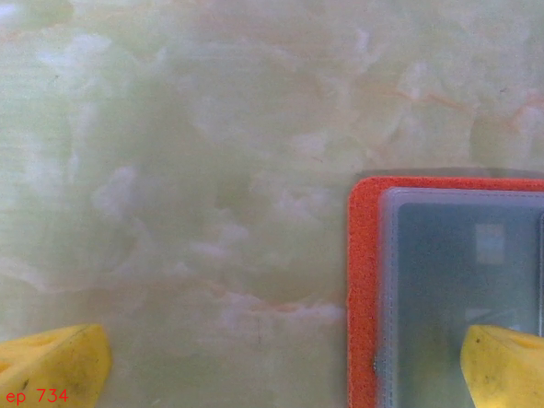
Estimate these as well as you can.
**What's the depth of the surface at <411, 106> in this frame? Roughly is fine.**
4 inches

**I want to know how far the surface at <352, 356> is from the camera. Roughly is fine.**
4 inches

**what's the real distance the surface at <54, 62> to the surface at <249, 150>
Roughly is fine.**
2 inches

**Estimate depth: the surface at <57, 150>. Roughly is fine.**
4 inches

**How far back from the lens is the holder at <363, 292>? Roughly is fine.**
4 inches

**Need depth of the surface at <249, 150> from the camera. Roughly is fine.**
4 inches

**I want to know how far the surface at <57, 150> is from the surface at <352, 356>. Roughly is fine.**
4 inches

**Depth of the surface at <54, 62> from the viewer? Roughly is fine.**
4 inches

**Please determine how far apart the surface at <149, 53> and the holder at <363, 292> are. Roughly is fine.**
4 inches

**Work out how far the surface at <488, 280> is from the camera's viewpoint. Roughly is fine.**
4 inches

